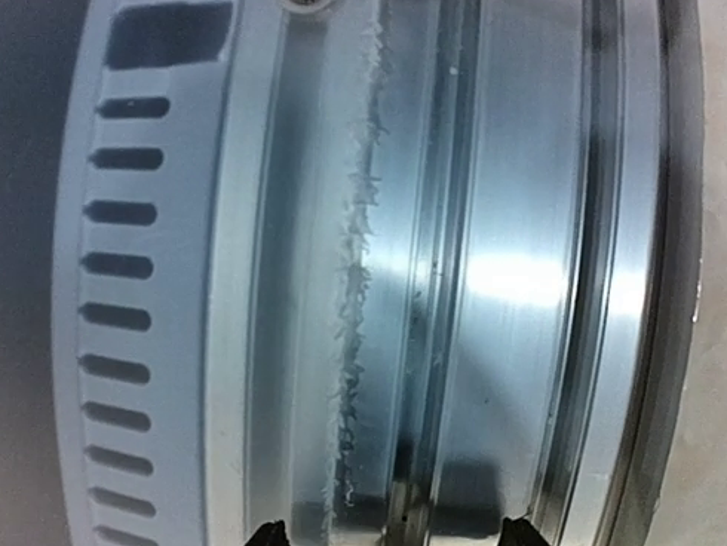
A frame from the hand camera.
Q: How far does the point at (247, 475) lie from the point of view of this shot? A rough figure will do. Answer in a sentence.
A: The distance between the lens and the point at (247, 475) is 10 centimeters.
Q: What's the depth of the point at (635, 439) in this frame? A rough figure will do. Answer in a sentence.
A: The point at (635, 439) has a depth from the camera of 9 centimeters.
Q: What's the distance to the point at (54, 33) from the camera position? A rough figure will do. Answer in a sentence.
A: The estimated depth of the point at (54, 33) from the camera is 10 centimeters.
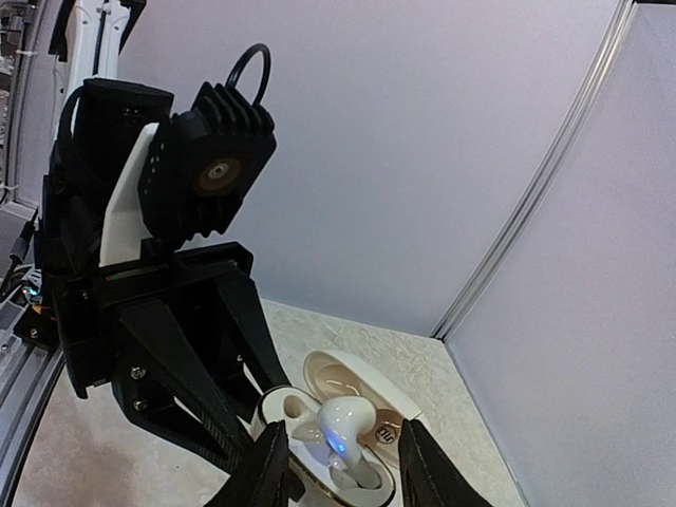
Q: How far does the point at (622, 293) lie from the point of view of this shot? A rough figure will do. Answer in a sentence.
A: The distance between the lens and the point at (622, 293) is 46 centimeters.
Q: What's the depth of the point at (266, 330) in this frame? A rough figure will do. Answer in a sentence.
A: The point at (266, 330) has a depth from the camera of 15 centimeters.
Q: What's the distance to the point at (523, 106) from the camera position? A rough figure will do. Answer in a sentence.
A: The estimated depth of the point at (523, 106) from the camera is 61 centimeters.
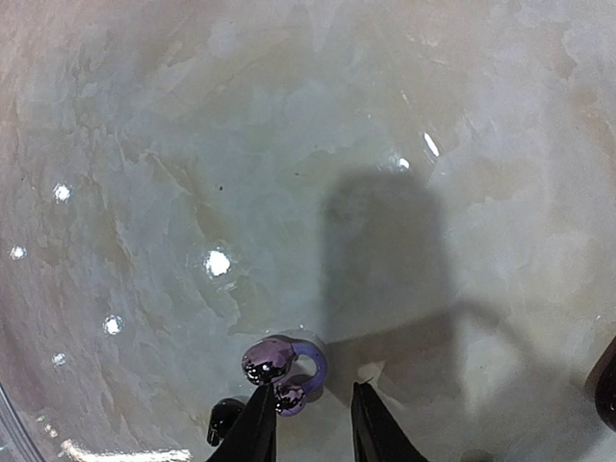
Q: How far does the point at (111, 432) lie from the point of view of this shot? A rough figure will do. Answer in a sentence.
A: The distance between the lens and the point at (111, 432) is 15 centimeters.
Q: What's the depth of the point at (557, 126) in this frame? A rough figure will do. Answer in a sentence.
A: The point at (557, 126) has a depth from the camera of 8 centimeters.
Q: What's the distance to the point at (520, 105) from the camera position? A rough figure will do. Answer in a sentence.
A: The estimated depth of the point at (520, 105) from the camera is 8 centimeters.
